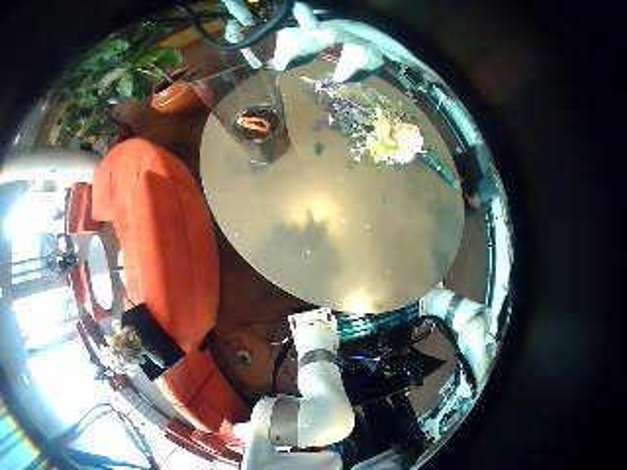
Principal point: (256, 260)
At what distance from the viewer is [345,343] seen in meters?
0.385

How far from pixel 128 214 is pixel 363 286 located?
1.121m

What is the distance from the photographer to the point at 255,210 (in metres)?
0.338

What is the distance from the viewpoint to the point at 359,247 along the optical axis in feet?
0.931

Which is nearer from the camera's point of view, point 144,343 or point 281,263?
point 281,263

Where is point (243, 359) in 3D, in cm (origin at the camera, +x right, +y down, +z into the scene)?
(-10.2, 99.4, 130.1)

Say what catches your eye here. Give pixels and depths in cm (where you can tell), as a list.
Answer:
- vase (261,124)
- bouquet (383,134)
- curved upholstered seat (157,235): 62.1 cm
- round table (334,226): 29.4 cm

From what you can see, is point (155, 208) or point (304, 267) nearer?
point (304, 267)

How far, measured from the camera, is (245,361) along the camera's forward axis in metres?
1.298

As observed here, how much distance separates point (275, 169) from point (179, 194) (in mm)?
753

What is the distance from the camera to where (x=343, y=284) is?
0.304 metres

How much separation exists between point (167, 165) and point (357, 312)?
1.302 metres

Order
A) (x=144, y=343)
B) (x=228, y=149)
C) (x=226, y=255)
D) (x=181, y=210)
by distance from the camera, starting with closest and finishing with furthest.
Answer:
(x=228, y=149) → (x=144, y=343) → (x=181, y=210) → (x=226, y=255)

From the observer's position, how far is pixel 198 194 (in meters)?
1.030

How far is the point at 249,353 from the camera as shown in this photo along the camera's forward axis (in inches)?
50.05

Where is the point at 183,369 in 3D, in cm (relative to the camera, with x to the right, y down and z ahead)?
(-58.4, 89.6, 95.7)

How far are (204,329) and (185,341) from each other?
0.255m

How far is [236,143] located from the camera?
0.325m
